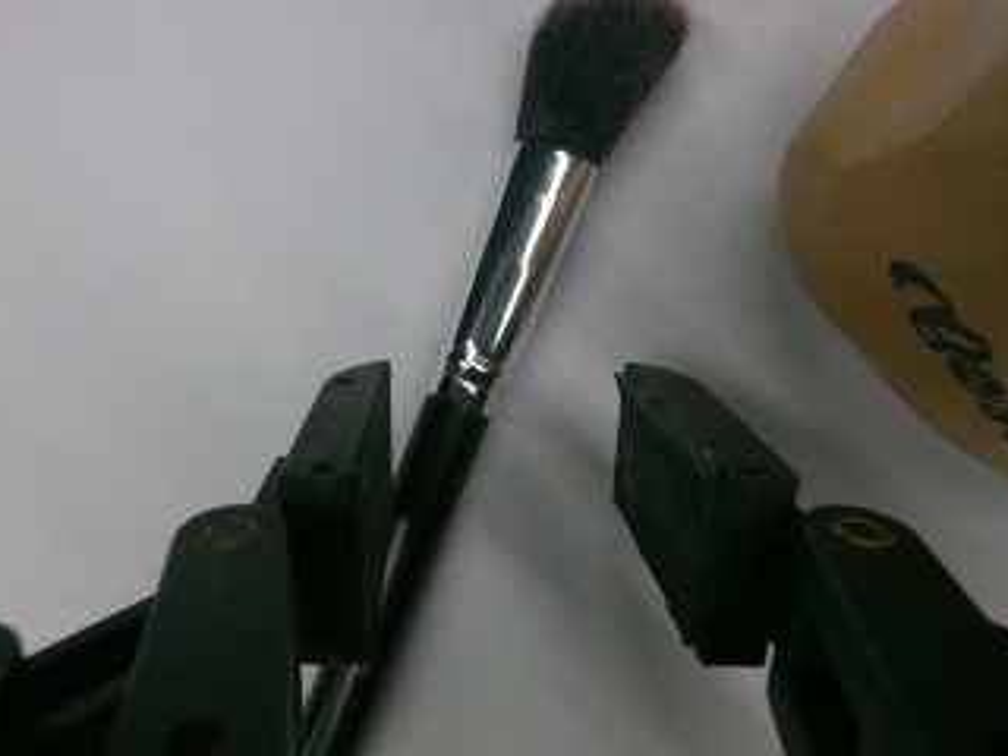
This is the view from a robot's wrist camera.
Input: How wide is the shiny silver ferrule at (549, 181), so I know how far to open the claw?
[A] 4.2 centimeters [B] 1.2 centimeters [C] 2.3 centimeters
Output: [B]
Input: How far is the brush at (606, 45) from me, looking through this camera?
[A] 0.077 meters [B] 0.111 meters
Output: [B]
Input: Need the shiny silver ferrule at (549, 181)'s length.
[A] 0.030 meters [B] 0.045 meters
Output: [B]
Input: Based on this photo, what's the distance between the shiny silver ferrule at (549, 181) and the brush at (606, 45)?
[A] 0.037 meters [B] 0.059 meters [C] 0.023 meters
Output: [C]
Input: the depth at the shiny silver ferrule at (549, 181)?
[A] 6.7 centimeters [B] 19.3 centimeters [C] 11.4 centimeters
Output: [C]
